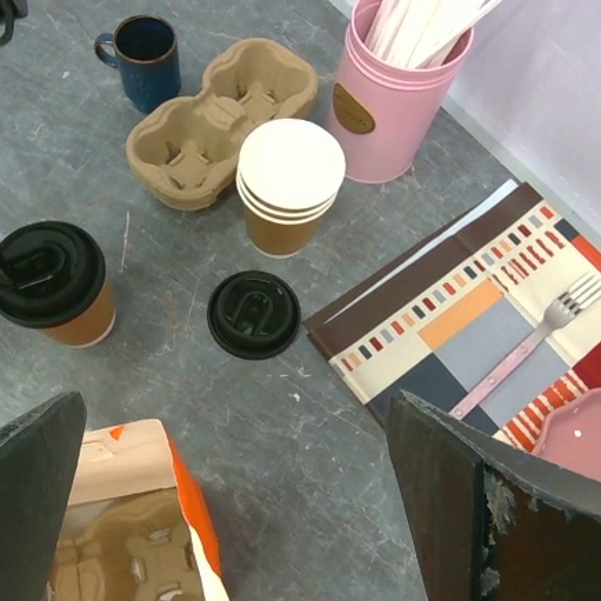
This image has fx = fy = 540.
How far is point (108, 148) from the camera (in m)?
0.585
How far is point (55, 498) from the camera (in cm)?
12.8
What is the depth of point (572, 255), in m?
0.548
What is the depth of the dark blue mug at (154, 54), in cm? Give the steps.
Real size: about 6.6 cm
Endpoints: (122, 76), (176, 41)
Size in the image = sqrt((176 - 122)^2 + (76 - 41)^2) = 64 px
Distance from the camera = focal length * real size / size in the image = 540 * 6.6 / 64 = 55.7 cm
